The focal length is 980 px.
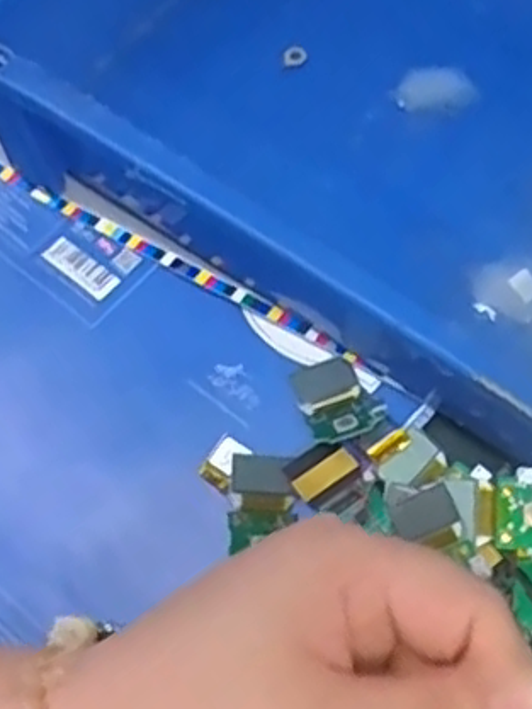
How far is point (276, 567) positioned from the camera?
23.5 centimetres

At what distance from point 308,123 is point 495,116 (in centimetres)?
7.2

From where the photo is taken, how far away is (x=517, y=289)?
33.0 centimetres

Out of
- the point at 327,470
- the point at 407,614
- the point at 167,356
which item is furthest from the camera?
the point at 167,356

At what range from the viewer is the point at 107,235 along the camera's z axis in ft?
1.249

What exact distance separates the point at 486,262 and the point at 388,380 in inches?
2.12

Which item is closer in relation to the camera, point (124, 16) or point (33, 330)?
point (33, 330)

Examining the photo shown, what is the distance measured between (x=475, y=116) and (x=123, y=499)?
19.5 centimetres

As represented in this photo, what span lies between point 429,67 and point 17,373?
0.196 metres

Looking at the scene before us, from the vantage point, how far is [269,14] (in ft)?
1.355

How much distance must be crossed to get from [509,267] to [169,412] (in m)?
0.128

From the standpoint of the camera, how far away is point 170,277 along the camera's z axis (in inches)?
14.46

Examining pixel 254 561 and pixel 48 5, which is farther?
pixel 48 5

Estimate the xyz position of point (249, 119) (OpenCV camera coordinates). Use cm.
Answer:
(-0.6, -8.9, 37.8)

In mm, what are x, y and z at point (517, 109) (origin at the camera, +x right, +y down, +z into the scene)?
(97, -94, 376)

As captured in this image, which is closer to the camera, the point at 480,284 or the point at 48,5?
the point at 480,284

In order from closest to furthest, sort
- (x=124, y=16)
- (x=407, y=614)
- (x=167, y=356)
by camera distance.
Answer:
(x=407, y=614), (x=167, y=356), (x=124, y=16)

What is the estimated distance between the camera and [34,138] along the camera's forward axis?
0.373 m

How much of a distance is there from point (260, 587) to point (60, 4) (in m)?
0.243

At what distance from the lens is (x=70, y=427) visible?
35.1cm

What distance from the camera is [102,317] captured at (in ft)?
1.201

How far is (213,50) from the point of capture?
0.399 m

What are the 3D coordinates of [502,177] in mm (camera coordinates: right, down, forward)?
(87, -65, 360)
